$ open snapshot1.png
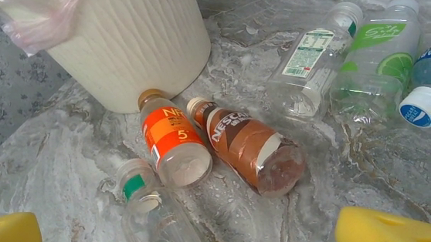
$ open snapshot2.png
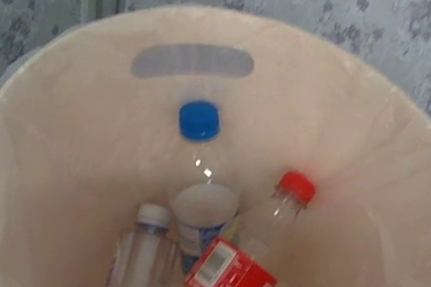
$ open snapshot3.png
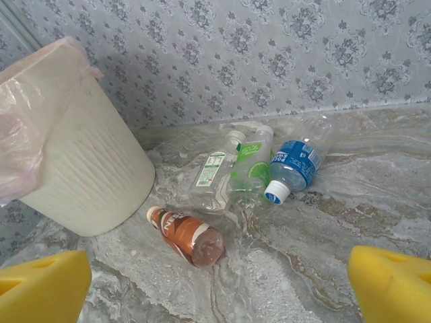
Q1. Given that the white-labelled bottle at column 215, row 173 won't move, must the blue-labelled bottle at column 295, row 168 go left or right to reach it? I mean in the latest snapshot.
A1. left

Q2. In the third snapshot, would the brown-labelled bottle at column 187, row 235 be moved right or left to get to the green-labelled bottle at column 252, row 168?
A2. right

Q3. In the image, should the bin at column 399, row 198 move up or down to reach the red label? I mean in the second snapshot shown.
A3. down

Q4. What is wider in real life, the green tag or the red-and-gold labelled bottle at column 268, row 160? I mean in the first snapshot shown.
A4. red-and-gold labelled bottle

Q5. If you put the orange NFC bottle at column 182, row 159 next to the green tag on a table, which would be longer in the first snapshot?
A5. orange NFC bottle

